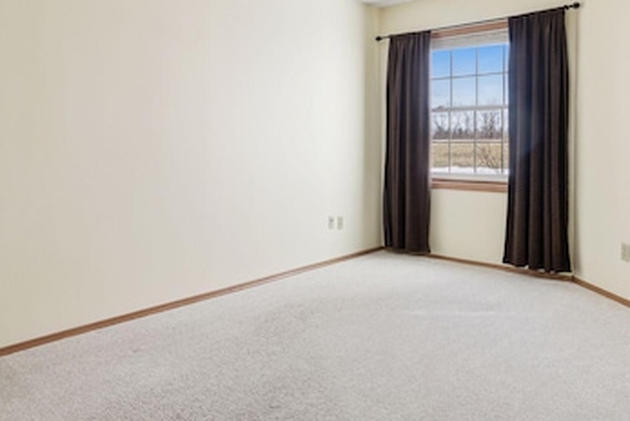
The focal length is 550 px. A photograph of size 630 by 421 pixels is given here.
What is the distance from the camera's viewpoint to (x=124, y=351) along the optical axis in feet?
9.59

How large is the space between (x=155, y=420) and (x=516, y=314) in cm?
246

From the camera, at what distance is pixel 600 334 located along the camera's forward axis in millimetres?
3520

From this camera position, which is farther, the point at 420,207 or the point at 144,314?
the point at 420,207

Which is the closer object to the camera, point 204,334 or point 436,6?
point 204,334

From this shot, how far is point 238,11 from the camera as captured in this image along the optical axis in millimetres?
3971

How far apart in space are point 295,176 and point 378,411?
247 cm

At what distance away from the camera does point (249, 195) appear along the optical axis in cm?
420

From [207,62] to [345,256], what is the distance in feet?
7.68

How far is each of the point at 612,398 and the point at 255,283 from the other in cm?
238

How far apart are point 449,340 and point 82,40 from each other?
2.70 m

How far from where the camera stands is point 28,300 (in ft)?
9.50

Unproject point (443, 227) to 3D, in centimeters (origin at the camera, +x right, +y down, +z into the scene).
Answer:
(116, 13, 536)

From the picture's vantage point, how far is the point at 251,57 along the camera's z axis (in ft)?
13.5

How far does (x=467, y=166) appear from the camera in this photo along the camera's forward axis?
5335 millimetres

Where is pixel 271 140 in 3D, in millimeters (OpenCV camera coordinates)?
(-358, -563, 4352)

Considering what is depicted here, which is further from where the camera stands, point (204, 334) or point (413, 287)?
point (413, 287)

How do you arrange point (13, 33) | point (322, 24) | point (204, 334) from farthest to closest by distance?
point (322, 24), point (204, 334), point (13, 33)

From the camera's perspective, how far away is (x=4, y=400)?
2.34m

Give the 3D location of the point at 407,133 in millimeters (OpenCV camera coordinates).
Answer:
(844, -739, 5270)

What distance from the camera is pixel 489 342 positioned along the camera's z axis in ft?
10.9

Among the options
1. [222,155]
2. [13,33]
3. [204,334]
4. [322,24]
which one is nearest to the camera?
[13,33]

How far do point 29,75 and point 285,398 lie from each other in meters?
2.09
